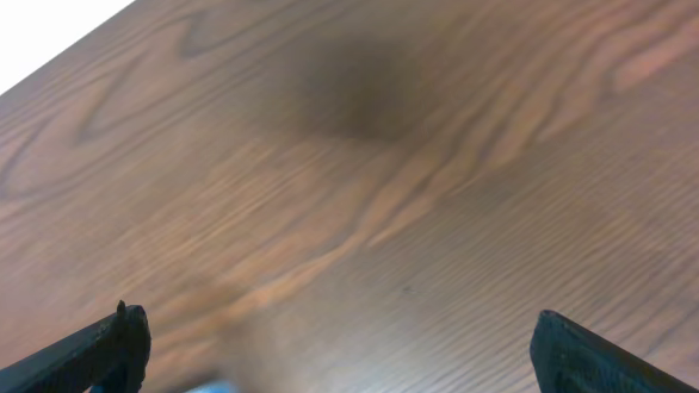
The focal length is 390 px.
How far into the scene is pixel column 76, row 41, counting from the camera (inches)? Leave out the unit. 15.9
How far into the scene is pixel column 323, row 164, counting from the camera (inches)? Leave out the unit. 12.9
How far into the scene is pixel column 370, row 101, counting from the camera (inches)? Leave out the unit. 13.1
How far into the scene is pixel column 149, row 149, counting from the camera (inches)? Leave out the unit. 14.3
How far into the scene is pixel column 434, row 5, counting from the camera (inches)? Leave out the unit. 13.3
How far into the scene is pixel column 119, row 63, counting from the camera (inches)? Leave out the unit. 15.3
